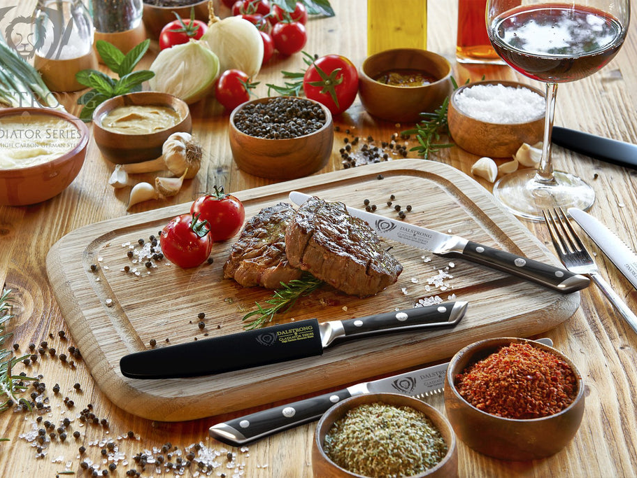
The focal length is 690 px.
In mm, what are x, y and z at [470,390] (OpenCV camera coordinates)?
(291, 289, 1333)

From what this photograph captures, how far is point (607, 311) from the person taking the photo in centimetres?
175

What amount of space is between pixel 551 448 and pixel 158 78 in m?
1.99

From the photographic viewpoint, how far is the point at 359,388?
1.45m

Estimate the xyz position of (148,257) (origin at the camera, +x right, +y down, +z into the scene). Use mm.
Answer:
(-477, 51, 1940)

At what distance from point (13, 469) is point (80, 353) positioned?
0.34 metres

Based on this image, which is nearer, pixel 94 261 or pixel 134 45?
pixel 94 261

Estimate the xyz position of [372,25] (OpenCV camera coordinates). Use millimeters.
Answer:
(215, -851, 2775)

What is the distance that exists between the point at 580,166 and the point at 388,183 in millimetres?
669

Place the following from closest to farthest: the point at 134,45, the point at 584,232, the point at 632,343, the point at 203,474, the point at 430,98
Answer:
1. the point at 203,474
2. the point at 632,343
3. the point at 584,232
4. the point at 430,98
5. the point at 134,45

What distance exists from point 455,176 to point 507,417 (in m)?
1.05

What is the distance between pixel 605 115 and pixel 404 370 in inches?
59.7

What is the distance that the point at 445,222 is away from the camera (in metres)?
2.05

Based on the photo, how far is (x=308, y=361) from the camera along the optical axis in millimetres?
1576

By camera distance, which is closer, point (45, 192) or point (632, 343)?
point (632, 343)

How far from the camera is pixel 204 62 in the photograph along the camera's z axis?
265 centimetres

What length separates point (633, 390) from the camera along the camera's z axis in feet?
5.02

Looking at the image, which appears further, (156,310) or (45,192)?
(45,192)

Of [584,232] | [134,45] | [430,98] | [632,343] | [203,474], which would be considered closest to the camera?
[203,474]

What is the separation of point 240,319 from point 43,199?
0.92 metres

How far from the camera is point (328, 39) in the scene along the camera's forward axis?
126 inches

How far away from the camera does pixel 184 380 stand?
1.54 metres

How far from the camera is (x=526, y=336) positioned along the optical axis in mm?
1710
